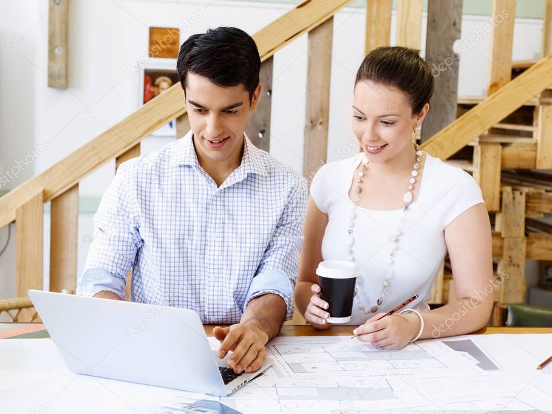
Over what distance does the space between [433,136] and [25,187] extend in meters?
1.61

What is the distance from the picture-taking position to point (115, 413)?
42.0 inches

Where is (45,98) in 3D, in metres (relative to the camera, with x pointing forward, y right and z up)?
(3.88, -1.39, 0.66)

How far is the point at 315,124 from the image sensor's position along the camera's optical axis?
239cm

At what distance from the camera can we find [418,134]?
3379 millimetres

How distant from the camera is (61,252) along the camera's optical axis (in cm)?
228

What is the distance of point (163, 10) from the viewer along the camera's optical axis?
394 centimetres

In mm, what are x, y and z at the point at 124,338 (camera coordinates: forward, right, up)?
(1138, -268, -233)

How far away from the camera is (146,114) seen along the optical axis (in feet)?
7.35

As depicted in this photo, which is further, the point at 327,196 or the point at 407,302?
the point at 327,196

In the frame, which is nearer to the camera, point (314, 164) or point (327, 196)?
point (327, 196)

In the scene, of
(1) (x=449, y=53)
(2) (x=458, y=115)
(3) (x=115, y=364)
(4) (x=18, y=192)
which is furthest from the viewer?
(2) (x=458, y=115)

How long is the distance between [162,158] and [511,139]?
1.89 metres

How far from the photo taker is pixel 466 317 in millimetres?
1537

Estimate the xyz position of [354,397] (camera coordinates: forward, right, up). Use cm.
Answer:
(115, 14, -34)

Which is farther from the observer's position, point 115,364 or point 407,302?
point 407,302

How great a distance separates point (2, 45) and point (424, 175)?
3011 mm

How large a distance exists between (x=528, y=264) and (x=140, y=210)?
3464 mm

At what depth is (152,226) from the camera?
5.26 feet

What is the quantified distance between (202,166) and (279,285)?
0.37 metres

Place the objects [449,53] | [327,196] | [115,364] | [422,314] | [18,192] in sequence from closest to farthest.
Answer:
[115,364] < [422,314] < [327,196] < [18,192] < [449,53]

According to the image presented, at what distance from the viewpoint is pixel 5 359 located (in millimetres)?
1279

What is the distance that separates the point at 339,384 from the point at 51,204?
1.46 meters
